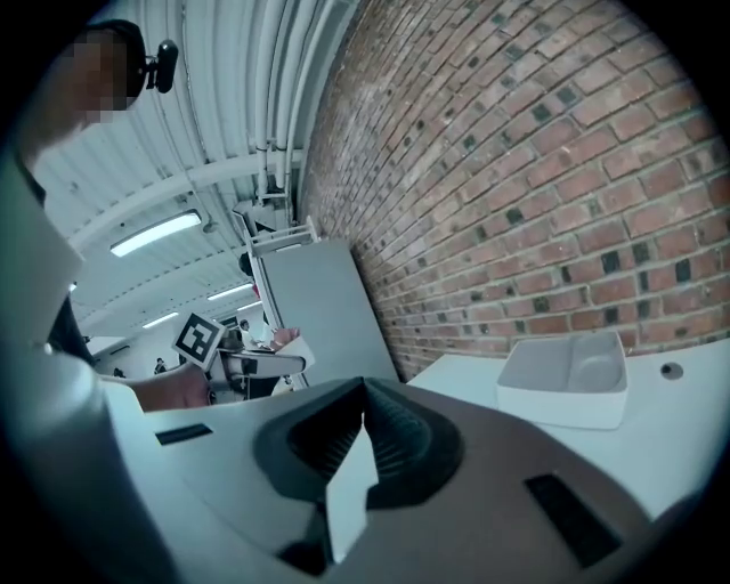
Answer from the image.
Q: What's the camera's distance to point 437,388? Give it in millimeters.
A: Approximately 487 millimeters
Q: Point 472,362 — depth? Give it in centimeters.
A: Approximately 53.6 centimeters
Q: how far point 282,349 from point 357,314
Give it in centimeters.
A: Approximately 73.0 centimeters
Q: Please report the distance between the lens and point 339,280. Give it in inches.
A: Approximately 37.8 inches
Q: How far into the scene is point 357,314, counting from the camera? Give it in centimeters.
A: Approximately 96.6 centimeters
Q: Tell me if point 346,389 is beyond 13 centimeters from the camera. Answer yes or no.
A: No
